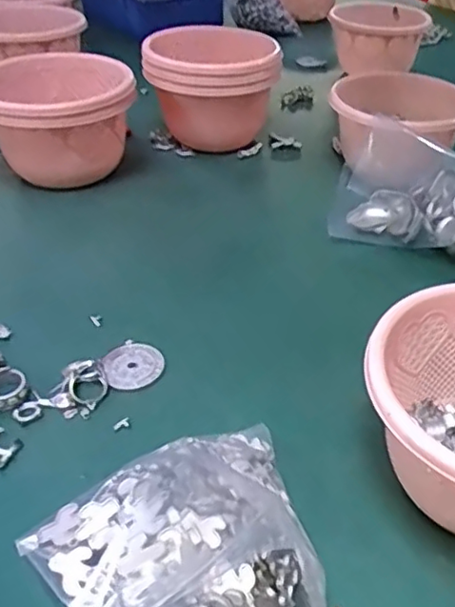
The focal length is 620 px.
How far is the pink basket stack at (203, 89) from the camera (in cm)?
71.9
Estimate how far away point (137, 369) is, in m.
0.435
